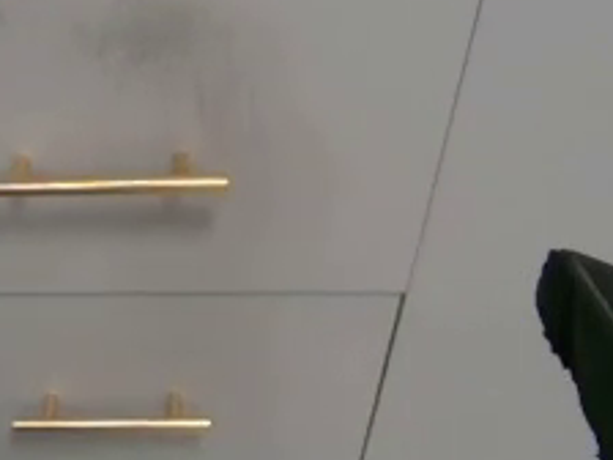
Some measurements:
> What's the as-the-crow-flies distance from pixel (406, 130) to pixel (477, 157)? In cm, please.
About 5.1 centimetres.
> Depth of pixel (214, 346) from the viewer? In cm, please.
Pixel (214, 346) sits about 62.5 centimetres away.
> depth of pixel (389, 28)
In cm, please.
It's 49.4 centimetres away.
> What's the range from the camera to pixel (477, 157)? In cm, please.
56.0 centimetres from the camera.
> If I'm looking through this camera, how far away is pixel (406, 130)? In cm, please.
Depth: 53.7 centimetres.
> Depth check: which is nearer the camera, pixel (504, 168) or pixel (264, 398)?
Pixel (504, 168) is nearer.
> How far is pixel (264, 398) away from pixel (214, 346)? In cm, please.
Just about 7.2 centimetres.
